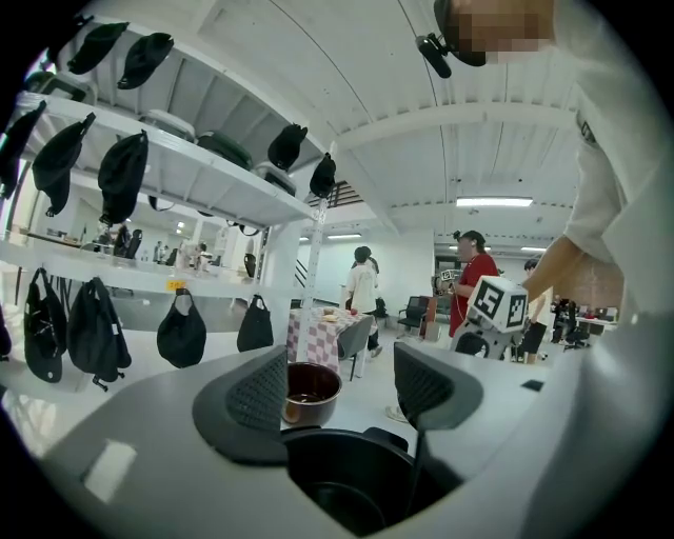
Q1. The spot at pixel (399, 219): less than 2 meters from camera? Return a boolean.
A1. false

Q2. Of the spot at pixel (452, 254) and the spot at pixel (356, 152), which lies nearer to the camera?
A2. spot at pixel (356, 152)

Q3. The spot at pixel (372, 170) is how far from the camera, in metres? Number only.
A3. 2.30

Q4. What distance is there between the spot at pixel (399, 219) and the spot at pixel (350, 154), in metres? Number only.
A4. 2.34

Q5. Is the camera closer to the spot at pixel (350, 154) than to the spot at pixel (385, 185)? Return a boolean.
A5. true

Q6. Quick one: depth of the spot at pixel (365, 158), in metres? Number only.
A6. 2.07

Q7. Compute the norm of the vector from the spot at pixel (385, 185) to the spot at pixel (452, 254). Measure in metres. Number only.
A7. 3.49

